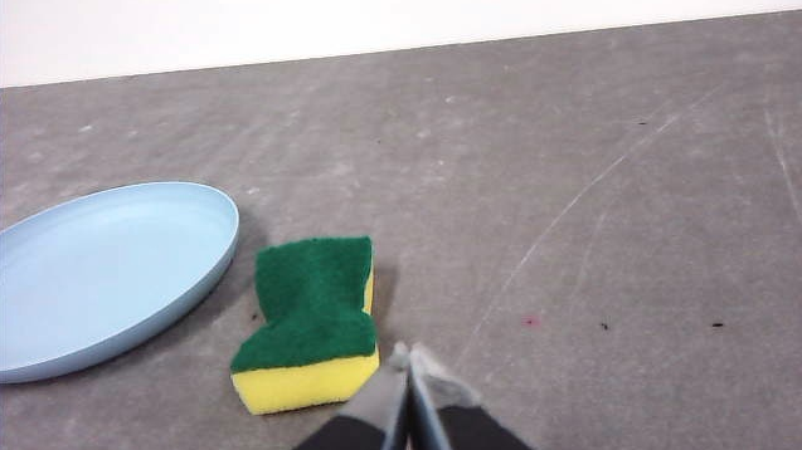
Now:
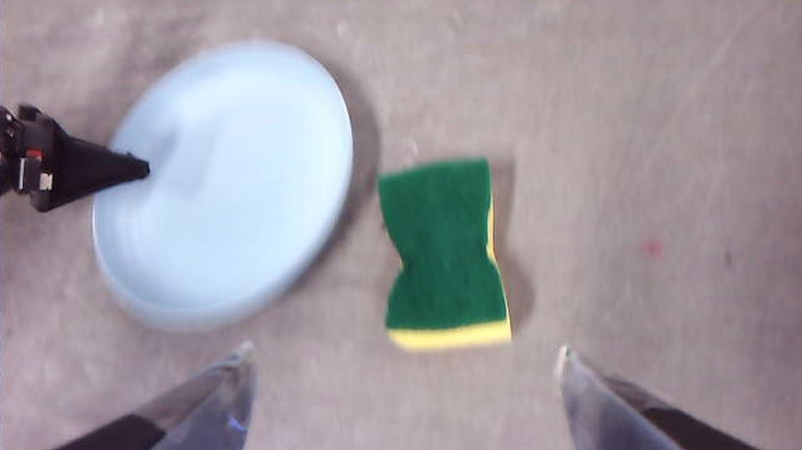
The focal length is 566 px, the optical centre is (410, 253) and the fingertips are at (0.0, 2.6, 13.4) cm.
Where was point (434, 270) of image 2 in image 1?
[301, 312]
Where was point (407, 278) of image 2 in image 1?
[268, 328]
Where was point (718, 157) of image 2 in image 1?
[583, 257]
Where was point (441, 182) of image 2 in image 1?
[321, 249]
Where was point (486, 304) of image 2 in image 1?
[353, 335]
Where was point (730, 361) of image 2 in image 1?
[622, 410]
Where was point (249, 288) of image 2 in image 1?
[76, 348]
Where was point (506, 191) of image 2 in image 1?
[388, 286]
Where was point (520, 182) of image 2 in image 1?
[402, 279]
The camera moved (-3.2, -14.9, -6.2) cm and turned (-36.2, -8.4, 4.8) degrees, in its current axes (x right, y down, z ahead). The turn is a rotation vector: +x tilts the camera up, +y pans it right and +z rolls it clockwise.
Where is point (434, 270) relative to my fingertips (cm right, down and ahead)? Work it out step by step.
In image 1: (301, 312)
Lens distortion: small
Without the rotation = (301, 312) rotated by (36.2, 8.4, -4.8) degrees = (368, -68)
Parallax in y = -68 - 270 = -338 px
Pixels from centre = -68 - 253 = -321 px
Depth = (focal length * move down - pixels from centre * move ahead) / parallax = (566 * (-14.9) - (-321) * (-6.2)) / (-338) = (-8433.4 - 1990.2) / (-338) = -10423.6 / (-338) = 30.8 cm
Right of the camera = (x - centre x) * depth / focal length = (434 - 410) * 30.8 / 566 = 1.3 cm
Down from the camera = (y - centre y) * depth / focal length = (270 - 253) * 30.8 / 566 = 0.9 cm
From the fingertips = (right, down, depth) - fingertips = (1.3, 0.9, 30.8) - (0.0, 2.6, 13.4) = (1.3, -1.7, 17.4) cm
Between the fingers? no
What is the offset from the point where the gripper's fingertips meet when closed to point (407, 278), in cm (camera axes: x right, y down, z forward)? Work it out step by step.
In image 1: (268, 328)
Lens distortion: small
Without the rotation = (268, 328) rotated by (36.2, 8.4, -4.8) degrees = (336, -43)
Parallax in y = -43 - 278 = -321 px
Pixels from centre = -43 - 253 = -296 px
Depth = (focal length * move down - pixels from centre * move ahead) / parallax = (566 * (-14.9) - (-296) * (-6.2)) / (-321) = (-8433.4 - 1835.2) / (-321) = -10268.6 / (-321) = 32.0 cm
Right of the camera = (x - centre x) * depth / focal length = (407 - 410) * 32.0 / 566 = -0.2 cm
Down from the camera = (y - centre y) * depth / focal length = (278 - 253) * 32.0 / 566 = 1.4 cm
From the fingertips = (right, down, depth) - fingertips = (-0.2, 1.4, 32.0) - (0.0, 2.6, 13.4) = (-0.2, -1.2, 18.6) cm
Between the fingers? no
